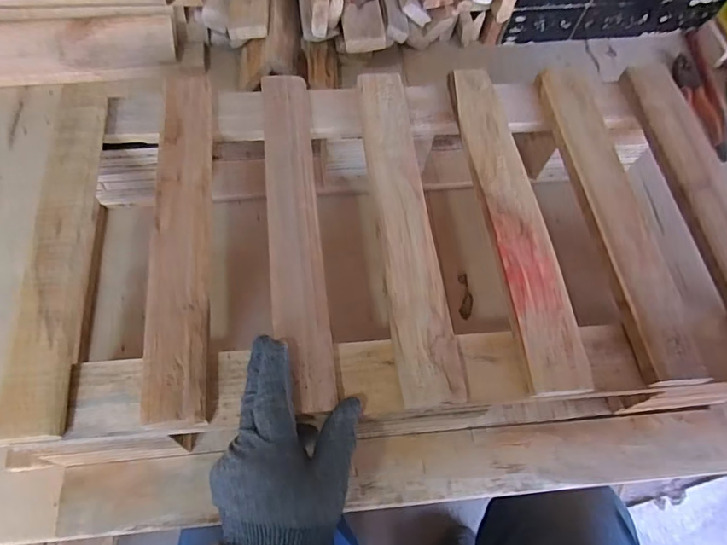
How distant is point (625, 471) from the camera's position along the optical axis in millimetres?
481

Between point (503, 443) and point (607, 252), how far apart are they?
20.5 centimetres

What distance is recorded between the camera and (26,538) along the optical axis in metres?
0.412

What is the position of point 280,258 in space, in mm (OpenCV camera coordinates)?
(-72, -11, 412)

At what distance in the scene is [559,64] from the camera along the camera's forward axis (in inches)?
30.68

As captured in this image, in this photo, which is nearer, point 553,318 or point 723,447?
point 553,318

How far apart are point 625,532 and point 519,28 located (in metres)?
0.687

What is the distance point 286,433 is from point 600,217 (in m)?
0.352

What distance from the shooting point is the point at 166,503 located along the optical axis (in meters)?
0.416

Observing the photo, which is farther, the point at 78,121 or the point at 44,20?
the point at 44,20

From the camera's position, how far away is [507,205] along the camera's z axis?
1.540 feet

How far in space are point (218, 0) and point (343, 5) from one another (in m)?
0.173

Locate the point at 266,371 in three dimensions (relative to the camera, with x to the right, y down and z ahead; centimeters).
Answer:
(-7.2, 7.2, 34.8)

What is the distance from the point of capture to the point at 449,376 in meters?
0.383

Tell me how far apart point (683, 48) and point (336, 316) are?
2.266ft

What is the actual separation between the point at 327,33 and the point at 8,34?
425 mm

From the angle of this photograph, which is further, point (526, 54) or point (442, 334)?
point (526, 54)

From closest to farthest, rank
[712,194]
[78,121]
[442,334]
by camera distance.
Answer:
[442,334], [78,121], [712,194]

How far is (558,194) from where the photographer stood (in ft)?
2.074

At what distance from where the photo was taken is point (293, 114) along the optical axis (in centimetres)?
48.5

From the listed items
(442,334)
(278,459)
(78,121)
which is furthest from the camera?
(78,121)

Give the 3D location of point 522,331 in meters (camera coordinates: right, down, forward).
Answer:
(0.129, 0.049, 0.413)

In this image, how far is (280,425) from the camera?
32.7 centimetres
